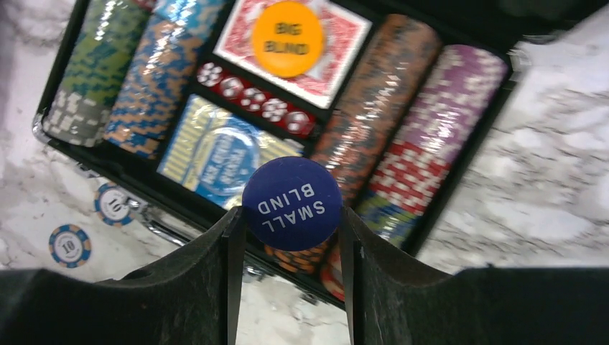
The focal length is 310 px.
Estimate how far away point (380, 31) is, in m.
0.197
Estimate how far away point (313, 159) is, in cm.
21.0
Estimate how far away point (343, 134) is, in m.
0.199
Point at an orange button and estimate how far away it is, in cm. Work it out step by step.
Position in the image: (288, 39)
Endpoints: (252, 39), (324, 39)
Apparent size = 324 − 252 = 72 px
True size ≈ 4.8 cm
Distance = focal length × true size / apparent size = 310 × 4.8 / 72 = 20.7 cm
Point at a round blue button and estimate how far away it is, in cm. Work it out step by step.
Position in the image: (292, 199)
Endpoints: (274, 160), (310, 248)
Apparent size = √((310 − 274)² + (248 − 160)²) = 95 px
True size ≈ 4.7 cm
Distance = focal length × true size / apparent size = 310 × 4.7 / 95 = 15.3 cm
